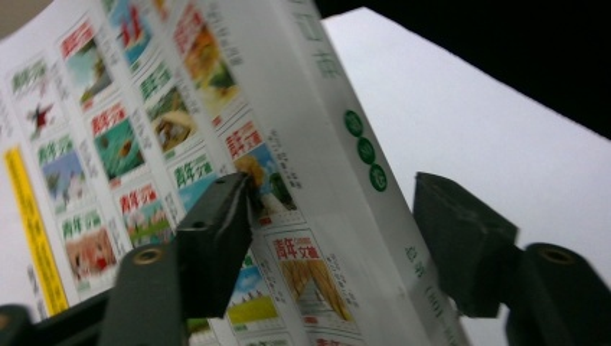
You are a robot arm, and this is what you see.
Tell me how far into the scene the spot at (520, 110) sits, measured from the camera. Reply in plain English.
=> From the viewpoint of this photo, the spot at (520, 110) is 345 mm away.
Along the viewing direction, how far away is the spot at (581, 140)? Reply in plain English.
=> The distance from the camera to the spot at (581, 140) comes out to 315 mm.
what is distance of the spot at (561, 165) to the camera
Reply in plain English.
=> The distance from the camera to the spot at (561, 165) is 295 mm.
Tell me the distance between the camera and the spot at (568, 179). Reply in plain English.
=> The camera sees the spot at (568, 179) at a depth of 285 mm.
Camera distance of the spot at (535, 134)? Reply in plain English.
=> The picture puts the spot at (535, 134) at a depth of 321 mm.
